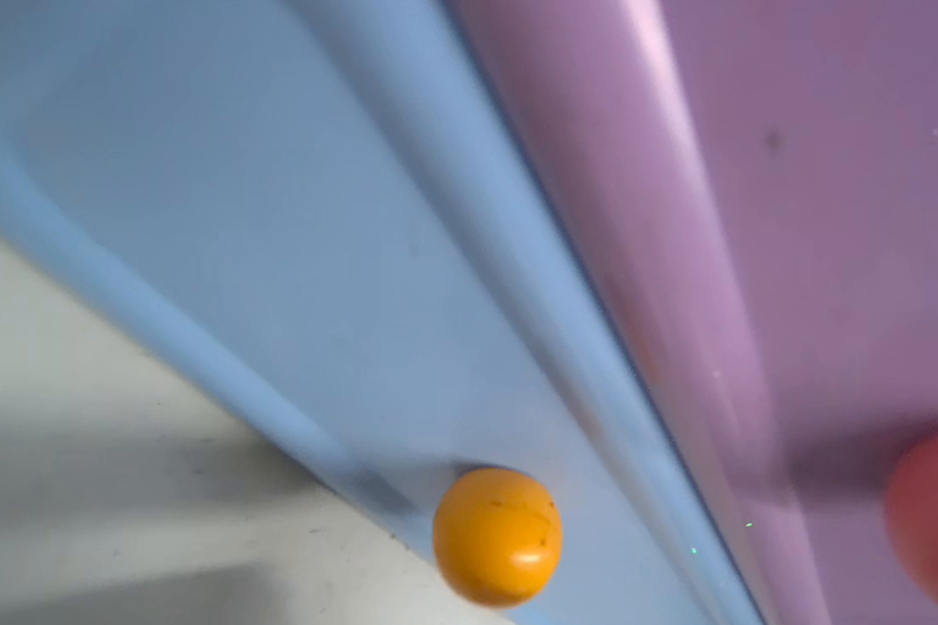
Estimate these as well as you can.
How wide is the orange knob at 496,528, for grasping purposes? Looks like 0.9 inches.
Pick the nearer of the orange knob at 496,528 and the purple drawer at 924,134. Pretty sure it's the purple drawer.
